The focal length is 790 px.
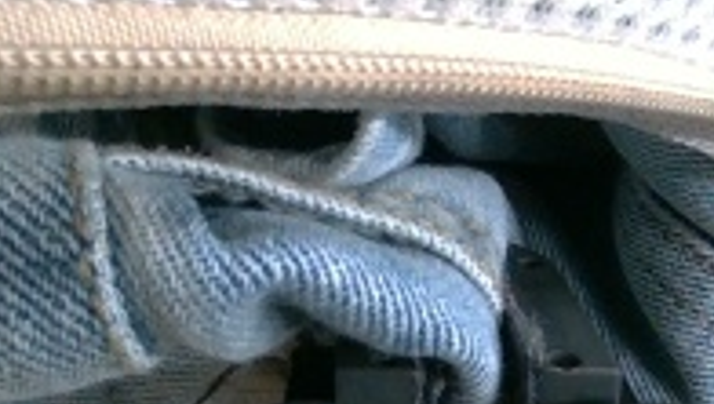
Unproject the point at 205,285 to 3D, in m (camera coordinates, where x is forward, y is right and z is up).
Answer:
(0.069, -0.013, -0.007)

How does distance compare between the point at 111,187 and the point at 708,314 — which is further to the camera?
the point at 708,314

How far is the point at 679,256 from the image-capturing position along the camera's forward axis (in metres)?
0.108

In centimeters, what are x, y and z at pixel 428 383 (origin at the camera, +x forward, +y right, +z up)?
(8.2, 0.7, -1.9)

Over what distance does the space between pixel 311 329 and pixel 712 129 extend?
52 millimetres

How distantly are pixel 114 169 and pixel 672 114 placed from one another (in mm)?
58

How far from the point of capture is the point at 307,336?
0.270ft

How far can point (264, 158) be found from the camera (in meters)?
0.080

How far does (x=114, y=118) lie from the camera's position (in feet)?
0.245

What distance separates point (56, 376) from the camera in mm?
70

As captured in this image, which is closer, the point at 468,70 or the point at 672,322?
the point at 468,70

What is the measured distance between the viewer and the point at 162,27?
0.062 m

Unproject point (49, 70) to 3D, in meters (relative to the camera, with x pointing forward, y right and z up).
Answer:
(0.059, -0.023, 0.010)

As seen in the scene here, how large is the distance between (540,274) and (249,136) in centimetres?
4.1

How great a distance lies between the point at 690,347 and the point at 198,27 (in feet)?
0.271

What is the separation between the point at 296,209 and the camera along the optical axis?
3.02 inches

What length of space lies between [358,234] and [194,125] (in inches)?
0.77

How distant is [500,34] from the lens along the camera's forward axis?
0.075 m

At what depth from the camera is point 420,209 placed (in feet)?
0.281

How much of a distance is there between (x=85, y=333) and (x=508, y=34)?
47mm
